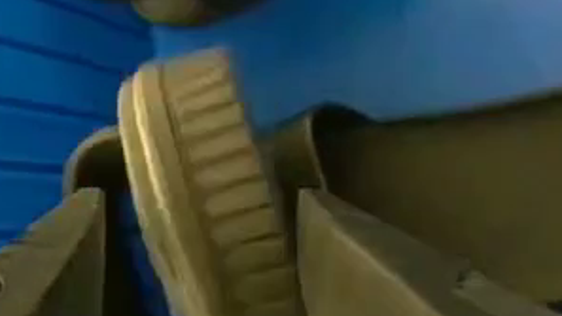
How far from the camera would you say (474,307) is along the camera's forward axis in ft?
0.237

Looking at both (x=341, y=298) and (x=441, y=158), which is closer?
(x=341, y=298)

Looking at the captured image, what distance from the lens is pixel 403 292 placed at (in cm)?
7.5

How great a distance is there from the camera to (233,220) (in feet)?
0.424

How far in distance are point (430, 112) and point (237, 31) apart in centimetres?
12.8

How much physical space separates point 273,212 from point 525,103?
178mm

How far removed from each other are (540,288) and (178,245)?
0.607 ft

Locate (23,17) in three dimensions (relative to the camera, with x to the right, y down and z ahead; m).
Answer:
(-0.132, -0.072, 0.294)

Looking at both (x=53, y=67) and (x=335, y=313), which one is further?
(x=53, y=67)

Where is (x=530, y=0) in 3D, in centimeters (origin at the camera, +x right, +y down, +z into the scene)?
(10.8, -7.0, 29.3)

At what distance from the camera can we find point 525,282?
266 millimetres

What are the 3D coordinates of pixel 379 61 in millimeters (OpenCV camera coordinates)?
(48, -49, 324)

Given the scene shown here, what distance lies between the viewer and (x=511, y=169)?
271 mm

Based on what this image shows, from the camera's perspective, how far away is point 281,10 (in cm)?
35.3

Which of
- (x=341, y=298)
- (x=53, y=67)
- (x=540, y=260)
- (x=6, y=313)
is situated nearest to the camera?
(x=6, y=313)

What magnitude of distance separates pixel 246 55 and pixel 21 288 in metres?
0.306

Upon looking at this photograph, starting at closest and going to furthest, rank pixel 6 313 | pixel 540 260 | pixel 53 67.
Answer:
pixel 6 313
pixel 540 260
pixel 53 67

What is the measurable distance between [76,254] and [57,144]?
9.25 inches

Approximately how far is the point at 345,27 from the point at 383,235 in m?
0.257

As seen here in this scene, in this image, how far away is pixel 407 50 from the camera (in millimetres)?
317

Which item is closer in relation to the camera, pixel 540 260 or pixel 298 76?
pixel 540 260

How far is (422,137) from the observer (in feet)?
0.949

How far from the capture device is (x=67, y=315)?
0.073 m
